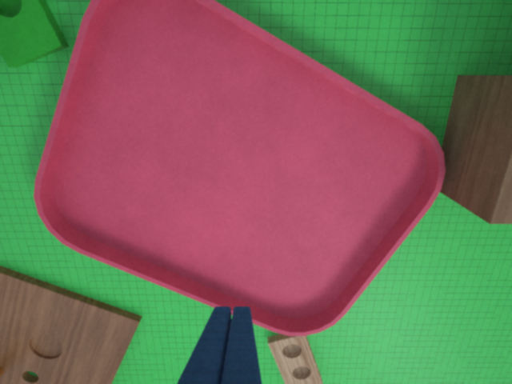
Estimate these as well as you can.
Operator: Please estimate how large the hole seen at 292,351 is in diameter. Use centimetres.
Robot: 2
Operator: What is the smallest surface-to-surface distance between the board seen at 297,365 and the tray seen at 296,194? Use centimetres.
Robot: 1
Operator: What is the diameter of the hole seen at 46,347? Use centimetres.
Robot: 4
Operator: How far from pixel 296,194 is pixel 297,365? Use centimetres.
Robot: 21
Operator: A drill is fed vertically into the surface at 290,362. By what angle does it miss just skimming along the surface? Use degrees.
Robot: 88
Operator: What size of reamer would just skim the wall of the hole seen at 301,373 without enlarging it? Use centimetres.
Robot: 2
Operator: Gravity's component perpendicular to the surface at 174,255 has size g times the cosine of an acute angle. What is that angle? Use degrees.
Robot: 0
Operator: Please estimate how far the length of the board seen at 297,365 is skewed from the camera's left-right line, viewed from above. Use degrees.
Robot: 71
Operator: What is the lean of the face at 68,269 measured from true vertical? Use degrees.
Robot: 90
